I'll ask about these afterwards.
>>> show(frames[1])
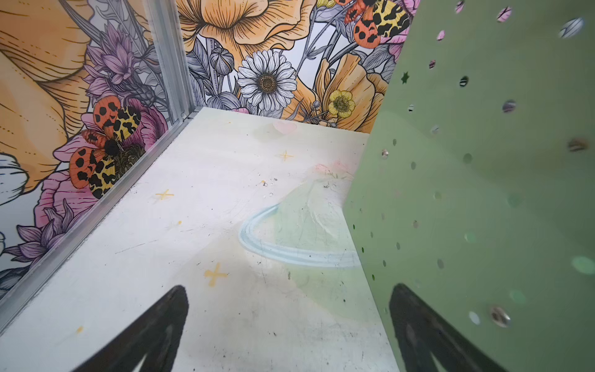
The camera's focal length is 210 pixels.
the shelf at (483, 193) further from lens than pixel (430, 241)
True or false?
false
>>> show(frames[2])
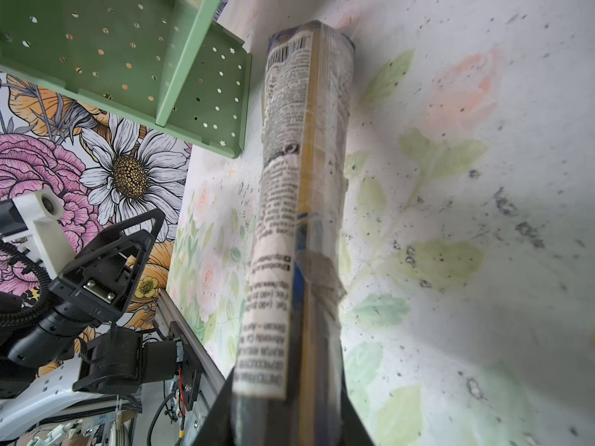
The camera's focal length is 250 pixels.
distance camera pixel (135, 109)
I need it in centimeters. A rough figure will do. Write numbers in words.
thirty-one centimetres
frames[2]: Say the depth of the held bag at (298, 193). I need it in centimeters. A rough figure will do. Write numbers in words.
nine centimetres
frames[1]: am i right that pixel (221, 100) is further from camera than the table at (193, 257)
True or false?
true
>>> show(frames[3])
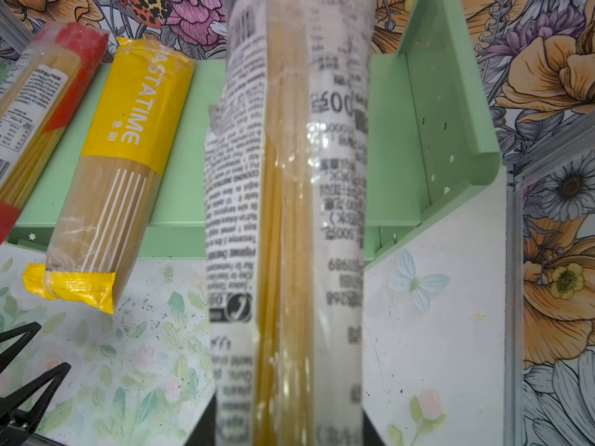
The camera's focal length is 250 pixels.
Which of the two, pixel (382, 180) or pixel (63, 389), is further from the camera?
pixel (63, 389)
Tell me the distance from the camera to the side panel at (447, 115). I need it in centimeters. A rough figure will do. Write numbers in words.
twenty-three centimetres
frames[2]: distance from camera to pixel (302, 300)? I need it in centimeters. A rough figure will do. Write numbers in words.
seven centimetres
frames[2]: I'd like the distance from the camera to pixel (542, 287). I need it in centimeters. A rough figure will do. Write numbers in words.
twelve centimetres
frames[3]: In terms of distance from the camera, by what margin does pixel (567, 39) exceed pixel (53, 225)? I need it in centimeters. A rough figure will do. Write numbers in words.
fifteen centimetres
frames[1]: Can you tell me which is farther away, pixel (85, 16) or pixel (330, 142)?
pixel (330, 142)
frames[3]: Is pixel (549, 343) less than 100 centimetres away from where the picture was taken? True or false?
true
